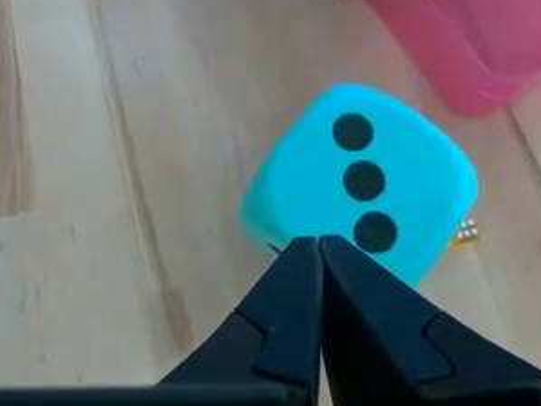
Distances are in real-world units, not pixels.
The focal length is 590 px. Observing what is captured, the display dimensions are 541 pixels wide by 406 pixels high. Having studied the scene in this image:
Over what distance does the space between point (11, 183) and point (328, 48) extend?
19.8cm

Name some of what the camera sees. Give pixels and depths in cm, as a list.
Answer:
- teal die (360, 180): 24.1 cm

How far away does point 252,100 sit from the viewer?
0.338 meters

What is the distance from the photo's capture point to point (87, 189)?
32.8 centimetres

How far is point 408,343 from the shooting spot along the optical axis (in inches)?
2.65

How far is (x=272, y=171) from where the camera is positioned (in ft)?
0.797

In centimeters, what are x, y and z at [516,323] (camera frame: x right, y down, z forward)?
(12.4, 6.0, 30.1)

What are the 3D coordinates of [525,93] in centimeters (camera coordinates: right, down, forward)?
(14.4, -6.2, 32.9)

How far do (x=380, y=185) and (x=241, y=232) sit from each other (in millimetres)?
102

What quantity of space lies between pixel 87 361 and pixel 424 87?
0.774 ft

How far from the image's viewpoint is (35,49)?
0.353m

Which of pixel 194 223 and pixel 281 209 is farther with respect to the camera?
pixel 194 223

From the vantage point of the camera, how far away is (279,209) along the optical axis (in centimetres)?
23.8

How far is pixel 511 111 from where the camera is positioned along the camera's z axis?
330mm

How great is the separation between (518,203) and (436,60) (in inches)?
3.48

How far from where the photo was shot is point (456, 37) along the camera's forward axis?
269 mm

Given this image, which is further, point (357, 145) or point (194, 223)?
point (194, 223)
